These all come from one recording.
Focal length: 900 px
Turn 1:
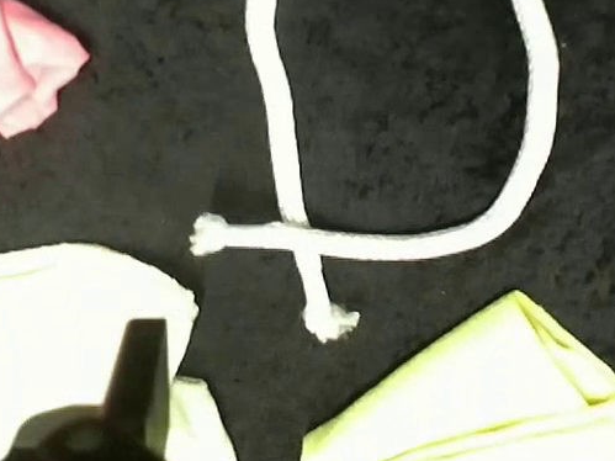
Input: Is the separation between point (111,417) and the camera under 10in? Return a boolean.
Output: true
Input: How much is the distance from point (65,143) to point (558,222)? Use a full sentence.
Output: The segment joining point (65,143) and point (558,222) has a length of 10.6in.
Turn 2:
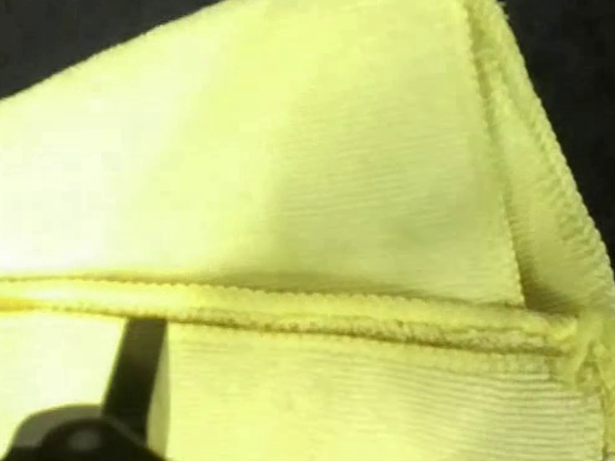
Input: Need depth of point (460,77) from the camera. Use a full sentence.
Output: The depth of point (460,77) is 7.2in.
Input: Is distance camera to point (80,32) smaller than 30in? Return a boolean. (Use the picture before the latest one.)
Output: true
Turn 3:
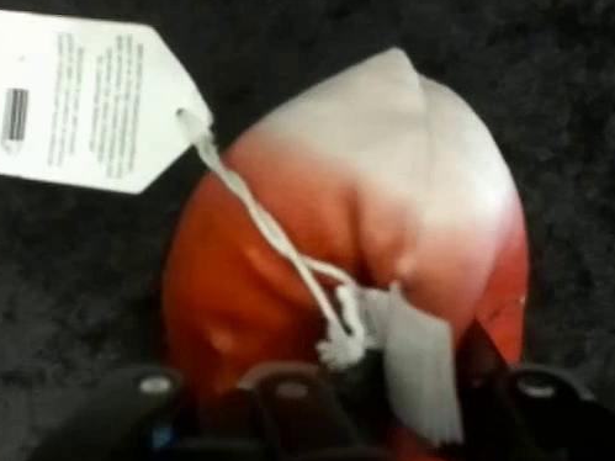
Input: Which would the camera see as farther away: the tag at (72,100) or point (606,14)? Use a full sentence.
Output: Between the tag at (72,100) and point (606,14), the more distant from the lens is point (606,14).
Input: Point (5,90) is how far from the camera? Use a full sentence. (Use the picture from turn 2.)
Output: Looking through the camera, point (5,90) is about 8.5in away.
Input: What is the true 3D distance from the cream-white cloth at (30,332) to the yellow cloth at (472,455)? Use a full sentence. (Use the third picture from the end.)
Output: The cream-white cloth at (30,332) and the yellow cloth at (472,455) sit about 10.7in from each other.
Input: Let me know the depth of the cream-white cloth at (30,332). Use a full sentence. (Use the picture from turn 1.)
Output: Looking through the camera, the cream-white cloth at (30,332) is about 20.7in away.
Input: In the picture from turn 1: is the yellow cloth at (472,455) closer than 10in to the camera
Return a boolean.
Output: false
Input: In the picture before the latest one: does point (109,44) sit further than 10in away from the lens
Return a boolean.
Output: false
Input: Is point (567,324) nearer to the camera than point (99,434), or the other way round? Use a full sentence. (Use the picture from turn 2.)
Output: Between point (99,434) and point (567,324), the one closer to the camera is point (99,434).
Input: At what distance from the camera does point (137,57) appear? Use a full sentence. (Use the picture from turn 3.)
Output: The camera is separated from point (137,57) by 6.6in.
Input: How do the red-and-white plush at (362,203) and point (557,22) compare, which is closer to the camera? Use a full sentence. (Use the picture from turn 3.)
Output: In the depth comparison of the red-and-white plush at (362,203) and point (557,22), the closer one is the red-and-white plush at (362,203).
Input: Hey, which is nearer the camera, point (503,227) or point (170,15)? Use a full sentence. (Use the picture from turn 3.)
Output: Of point (503,227) and point (170,15), the one in front from the camera's view is point (503,227).
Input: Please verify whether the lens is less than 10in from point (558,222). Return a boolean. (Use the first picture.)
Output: false
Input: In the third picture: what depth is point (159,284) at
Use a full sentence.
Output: Point (159,284) has a depth from the camera of 7.9in.
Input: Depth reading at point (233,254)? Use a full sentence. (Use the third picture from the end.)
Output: The camera is separated from point (233,254) by 20.0in.
